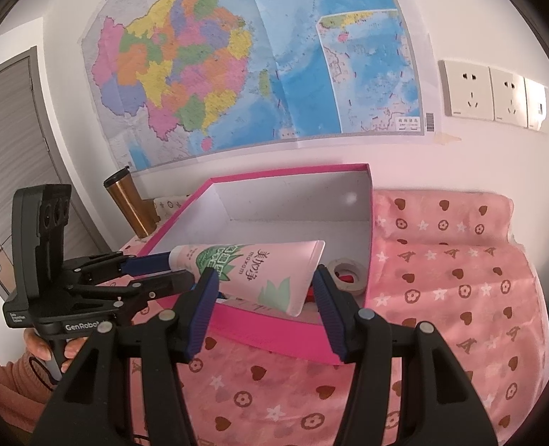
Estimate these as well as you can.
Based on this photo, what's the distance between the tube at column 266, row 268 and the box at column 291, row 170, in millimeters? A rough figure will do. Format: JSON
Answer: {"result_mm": 242}
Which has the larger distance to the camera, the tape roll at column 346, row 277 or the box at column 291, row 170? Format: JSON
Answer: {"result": "box"}
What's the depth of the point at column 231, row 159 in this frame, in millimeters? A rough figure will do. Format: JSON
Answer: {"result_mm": 426}
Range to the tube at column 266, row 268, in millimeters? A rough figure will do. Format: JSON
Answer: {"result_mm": 127}
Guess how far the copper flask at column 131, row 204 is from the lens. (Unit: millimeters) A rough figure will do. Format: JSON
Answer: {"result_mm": 490}
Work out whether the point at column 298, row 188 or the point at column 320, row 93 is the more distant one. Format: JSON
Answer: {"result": "point at column 298, row 188"}
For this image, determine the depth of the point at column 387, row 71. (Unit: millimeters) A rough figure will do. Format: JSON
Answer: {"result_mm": 218}
